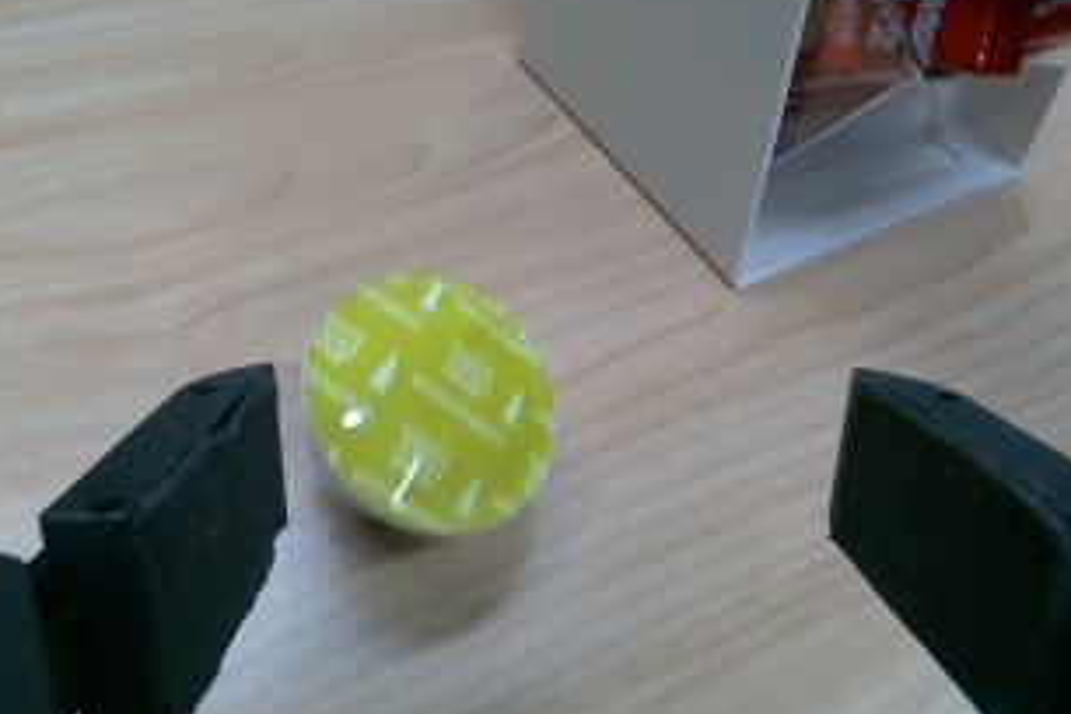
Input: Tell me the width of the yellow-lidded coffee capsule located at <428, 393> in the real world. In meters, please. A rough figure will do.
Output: 0.05 m wide.
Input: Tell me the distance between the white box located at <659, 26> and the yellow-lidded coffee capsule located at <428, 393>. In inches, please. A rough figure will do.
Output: They're about 5 in apart.
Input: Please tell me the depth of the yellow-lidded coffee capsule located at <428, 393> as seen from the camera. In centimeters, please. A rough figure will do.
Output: Its depth is about 15 cm.
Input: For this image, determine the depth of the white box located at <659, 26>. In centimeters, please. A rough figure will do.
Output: Around 21 cm.
